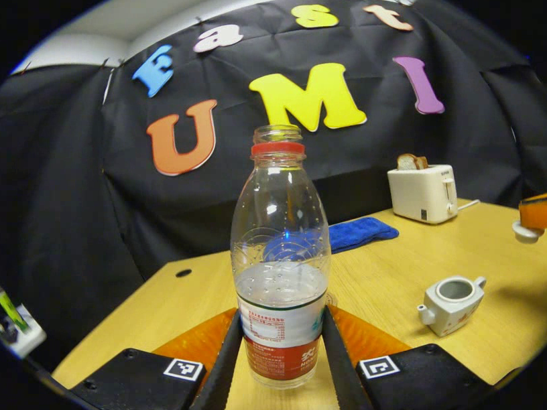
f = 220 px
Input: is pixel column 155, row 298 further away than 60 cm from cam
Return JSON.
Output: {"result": false}
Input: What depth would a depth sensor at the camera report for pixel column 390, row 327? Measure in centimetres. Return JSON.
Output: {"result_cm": 20.0}
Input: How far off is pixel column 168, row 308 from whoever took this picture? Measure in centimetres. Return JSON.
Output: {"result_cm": 37.3}
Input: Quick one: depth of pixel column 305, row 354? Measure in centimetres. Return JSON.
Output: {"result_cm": 11.0}
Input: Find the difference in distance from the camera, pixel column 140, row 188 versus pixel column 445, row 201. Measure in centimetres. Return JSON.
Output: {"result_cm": 18.3}
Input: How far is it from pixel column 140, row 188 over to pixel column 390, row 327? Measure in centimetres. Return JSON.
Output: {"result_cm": 81.2}
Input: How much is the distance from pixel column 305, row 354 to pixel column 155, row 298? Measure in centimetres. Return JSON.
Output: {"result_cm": 47.0}
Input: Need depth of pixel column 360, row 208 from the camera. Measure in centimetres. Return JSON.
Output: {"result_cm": 66.4}
